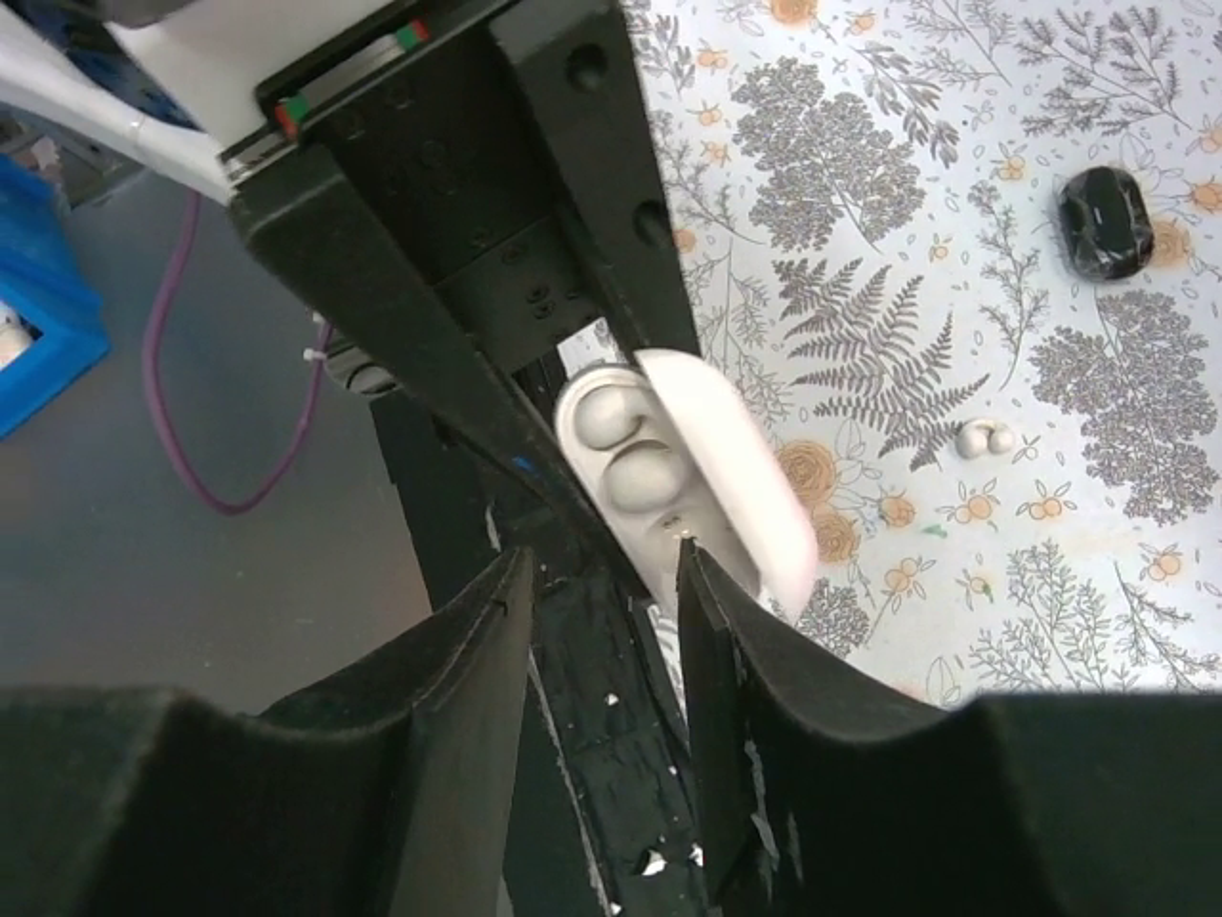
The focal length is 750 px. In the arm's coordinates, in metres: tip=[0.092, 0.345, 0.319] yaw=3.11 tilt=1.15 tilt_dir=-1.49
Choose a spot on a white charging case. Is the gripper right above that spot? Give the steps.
White charging case: at (736, 505)
Where the gripper would land: (628, 575)
Gap right in the image ~ 0.026 m
Gap up in the image ~ 0.011 m
Image right, in the arm's axes = (cos(yaw), sin(yaw)) = (cos(3.11), sin(3.11)) = (-1.000, 0.032)
Image up, in the arm's axes = (-sin(yaw), cos(yaw)) = (-0.032, -1.000)
Move = gap right * image right + gap up * image up = 0.026 * (-1.000, 0.032) + 0.011 * (-0.032, -1.000) = (-0.026, -0.010) m
Target = tip + move = (0.092, 0.345) + (-0.026, -0.010) = (0.066, 0.335) m
Length of the move = sqrt((-0.026)**2 + (-0.010)**2) = 0.028 m
Lined up (within 0.02 m)? 0.028 >= 0.02, so no
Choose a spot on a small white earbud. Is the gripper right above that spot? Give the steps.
Small white earbud: at (646, 476)
Where the gripper would land: (628, 575)
Gap right in the image ~ 0.006 m
Gap up in the image ~ 0.019 m
Image right, in the arm's axes = (cos(yaw), sin(yaw)) = (cos(3.11), sin(3.11)) = (-1.000, 0.032)
Image up, in the arm's axes = (-sin(yaw), cos(yaw)) = (-0.032, -1.000)
Move = gap right * image right + gap up * image up = 0.006 * (-1.000, 0.032) + 0.019 * (-0.032, -1.000) = (-0.007, -0.019) m
Target = tip + move = (0.092, 0.345) + (-0.007, -0.019) = (0.085, 0.326) m
Length of the move = sqrt((-0.007)**2 + (-0.019)**2) = 0.02025 m
Lined up (within 0.02 m)? 0.02025 >= 0.02, so no
